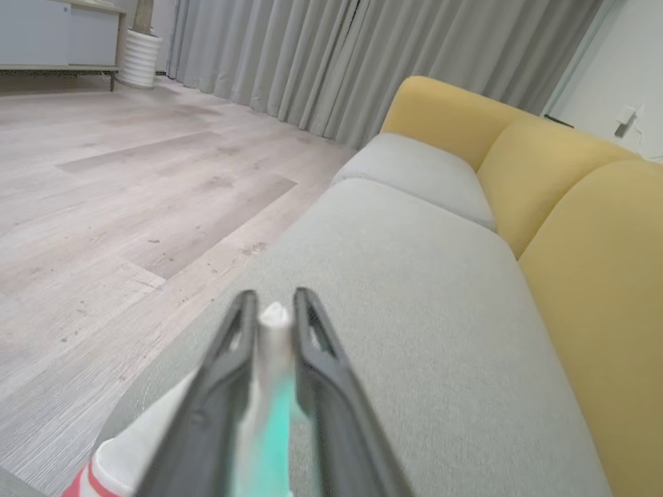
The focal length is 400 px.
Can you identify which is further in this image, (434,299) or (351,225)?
(351,225)

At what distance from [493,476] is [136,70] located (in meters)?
3.086

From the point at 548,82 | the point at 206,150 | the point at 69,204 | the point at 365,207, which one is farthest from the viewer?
the point at 548,82

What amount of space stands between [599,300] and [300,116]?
9.417 ft

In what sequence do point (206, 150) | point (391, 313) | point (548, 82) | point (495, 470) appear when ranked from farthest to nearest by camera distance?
point (548, 82), point (206, 150), point (391, 313), point (495, 470)

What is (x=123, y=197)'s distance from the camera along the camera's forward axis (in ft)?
4.396

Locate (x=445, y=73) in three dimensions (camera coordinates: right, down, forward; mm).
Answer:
(792, -1238, 3012)

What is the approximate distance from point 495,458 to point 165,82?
11.476 feet

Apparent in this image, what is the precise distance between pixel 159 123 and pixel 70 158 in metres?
0.844

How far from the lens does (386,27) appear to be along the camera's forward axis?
9.781 feet

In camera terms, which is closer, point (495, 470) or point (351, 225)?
point (495, 470)

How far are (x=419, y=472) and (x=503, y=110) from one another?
2.229 meters

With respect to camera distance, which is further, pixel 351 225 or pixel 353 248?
pixel 351 225

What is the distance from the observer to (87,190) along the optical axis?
4.256ft

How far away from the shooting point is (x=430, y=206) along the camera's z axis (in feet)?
3.968

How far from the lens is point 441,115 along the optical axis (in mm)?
2319

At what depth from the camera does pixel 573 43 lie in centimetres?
279.8

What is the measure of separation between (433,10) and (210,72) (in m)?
1.759

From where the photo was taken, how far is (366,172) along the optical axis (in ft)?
4.681

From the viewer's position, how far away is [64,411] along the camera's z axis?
0.616 m

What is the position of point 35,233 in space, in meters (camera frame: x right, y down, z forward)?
(-0.825, -0.045, 0.996)

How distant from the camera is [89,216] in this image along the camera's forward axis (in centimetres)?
116.2

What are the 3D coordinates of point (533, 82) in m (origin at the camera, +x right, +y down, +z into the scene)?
(1.343, -1.115, 2.926)
